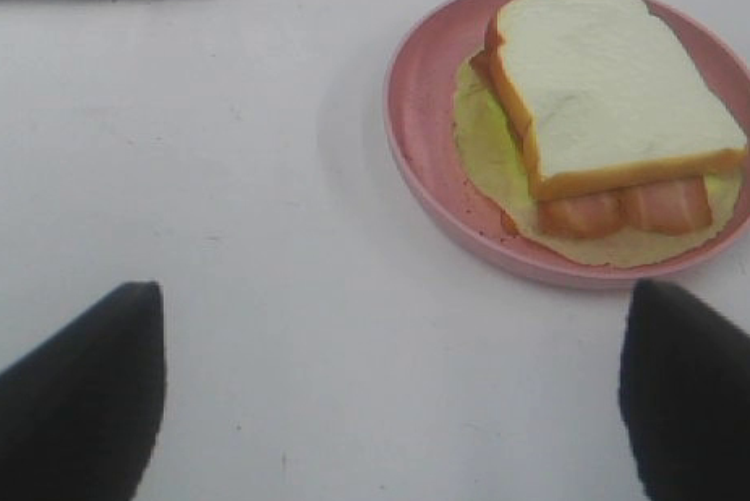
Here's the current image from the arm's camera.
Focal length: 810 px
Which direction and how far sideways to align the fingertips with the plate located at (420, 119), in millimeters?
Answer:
It comes to 20 mm to the right.
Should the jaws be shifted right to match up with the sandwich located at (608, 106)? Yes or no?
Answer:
yes
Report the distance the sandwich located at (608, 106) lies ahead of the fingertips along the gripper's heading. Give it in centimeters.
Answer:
28 cm from the fingertips.
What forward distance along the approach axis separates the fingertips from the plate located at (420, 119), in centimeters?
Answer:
I'd say 32 cm.
